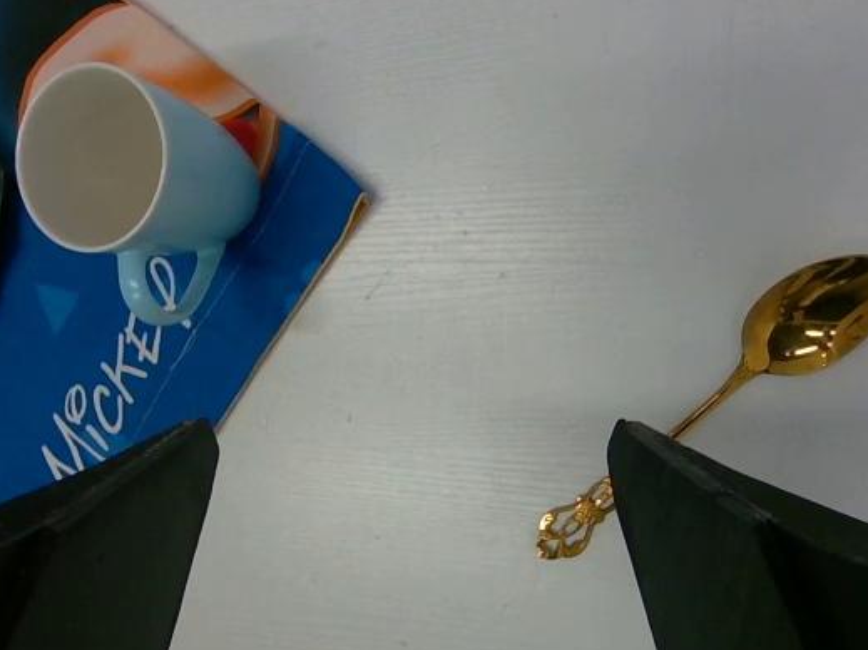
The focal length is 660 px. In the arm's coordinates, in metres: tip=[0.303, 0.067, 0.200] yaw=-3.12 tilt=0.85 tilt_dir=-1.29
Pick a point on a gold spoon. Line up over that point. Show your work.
Gold spoon: at (827, 306)
Going straight down, the gripper lands at: (521, 359)
Error right in the image ≈ 0.132 m
Error up in the image ≈ 0.026 m
Image right, in the arm's axes = (cos(yaw), sin(yaw)) = (cos(-3.12), sin(-3.12)) = (-1.000, -0.022)
Image up, in the arm's axes = (-sin(yaw), cos(yaw)) = (0.022, -1.000)
Move = error right × image right + error up × image up = 0.132 × (-1.000, -0.022) + 0.026 × (0.022, -1.000) = (-0.131, -0.029) m
New position = tip + move = (0.303, 0.067) + (-0.131, -0.029) = (0.172, 0.038) m
Length of the move = √((-0.131)² + (-0.029)²) = 0.134 m
Lined up before moving (within 0.02 m)? 0.134 ≥ 0.02, so no
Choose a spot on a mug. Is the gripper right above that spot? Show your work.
Mug: at (129, 172)
Going straight down, the gripper lands at: (521, 359)
Error right in the image ≈ -0.187 m
Error up in the image ≈ 0.095 m
Image right, in the arm's axes = (cos(yaw), sin(yaw)) = (cos(-3.12), sin(-3.12)) = (-1.000, -0.022)
Image up, in the arm's axes = (-sin(yaw), cos(yaw)) = (0.022, -1.000)
Move = error right × image right + error up × image up = -0.187 × (-1.000, -0.022) + 0.095 × (0.022, -1.000) = (0.189, -0.091) m
New position = tip + move = (0.303, 0.067) + (0.189, -0.091) = (0.492, -0.024) m
Length of the move = √(0.189² + (-0.091)²) = 0.210 m
Lined up (within 0.02 m)? 0.210 ≥ 0.02, so no
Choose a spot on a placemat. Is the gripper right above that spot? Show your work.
Placemat: at (51, 381)
Going straight down, the gripper lands at: (521, 359)
Error right in the image ≈ -0.301 m
Error up in the image ≈ -0.021 m
Image right, in the arm's axes = (cos(yaw), sin(yaw)) = (cos(-3.12), sin(-3.12)) = (-1.000, -0.022)
Image up, in the arm's axes = (-sin(yaw), cos(yaw)) = (0.022, -1.000)
Move = error right × image right + error up × image up = -0.301 × (-1.000, -0.022) + (-0.021) × (0.022, -1.000) = (0.301, 0.028) m
New position = tip + move = (0.303, 0.067) + (0.301, 0.028) = (0.604, 0.095) m
Length of the move = √(0.301² + 0.028²) = 0.302 m
Lined up (within 0.02 m)? 0.302 ≥ 0.02, so no
